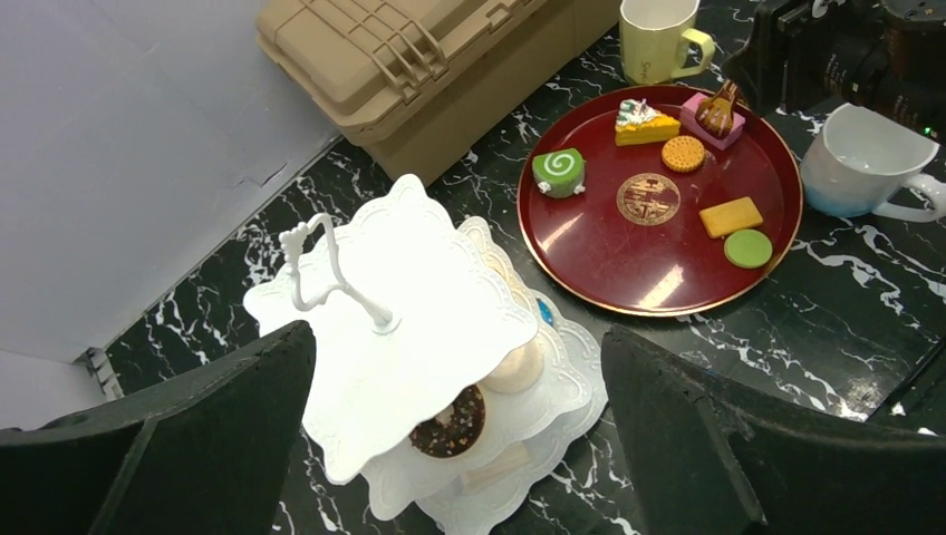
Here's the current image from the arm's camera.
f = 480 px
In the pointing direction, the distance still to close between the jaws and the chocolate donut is 57 millimeters.
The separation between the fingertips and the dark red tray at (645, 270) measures 432 millimeters.
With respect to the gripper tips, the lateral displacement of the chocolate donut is 13 millimeters left.
